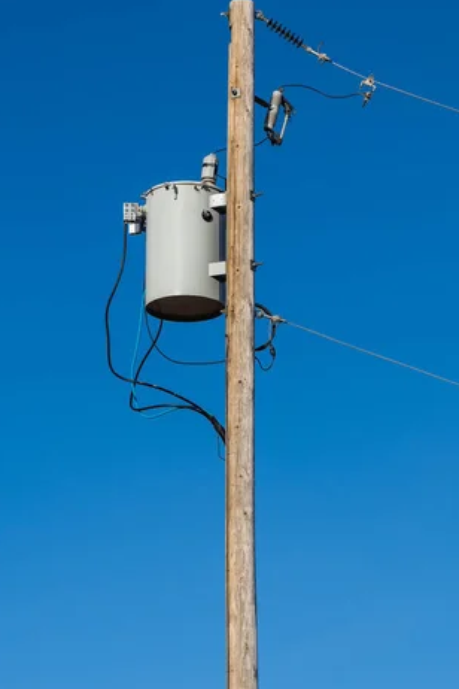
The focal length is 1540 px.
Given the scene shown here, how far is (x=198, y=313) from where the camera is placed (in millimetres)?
11273

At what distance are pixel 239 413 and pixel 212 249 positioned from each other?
1.49m

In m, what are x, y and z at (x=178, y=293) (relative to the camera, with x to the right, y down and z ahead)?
(-0.37, -0.37, 10.97)

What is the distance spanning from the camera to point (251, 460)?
1008 centimetres

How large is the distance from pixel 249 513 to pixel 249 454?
415 millimetres

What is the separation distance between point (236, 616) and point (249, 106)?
12.3 feet

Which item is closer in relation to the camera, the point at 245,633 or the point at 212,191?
the point at 245,633

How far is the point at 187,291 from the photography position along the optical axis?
1094cm

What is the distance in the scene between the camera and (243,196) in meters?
10.9

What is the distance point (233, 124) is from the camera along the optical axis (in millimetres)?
11075

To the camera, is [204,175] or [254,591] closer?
[254,591]

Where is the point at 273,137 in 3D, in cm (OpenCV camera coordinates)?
(34, -159, 1190)

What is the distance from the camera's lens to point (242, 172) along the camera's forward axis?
430 inches

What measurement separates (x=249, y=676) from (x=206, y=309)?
2876 millimetres

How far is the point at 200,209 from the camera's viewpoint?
11.2 m

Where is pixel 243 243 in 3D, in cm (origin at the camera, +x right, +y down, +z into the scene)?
(10, -70, 1074)

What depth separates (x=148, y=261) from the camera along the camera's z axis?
11.3 metres

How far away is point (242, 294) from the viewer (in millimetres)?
10580

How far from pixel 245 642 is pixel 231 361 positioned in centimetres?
189

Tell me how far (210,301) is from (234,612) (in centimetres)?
242

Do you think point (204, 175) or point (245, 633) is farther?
point (204, 175)
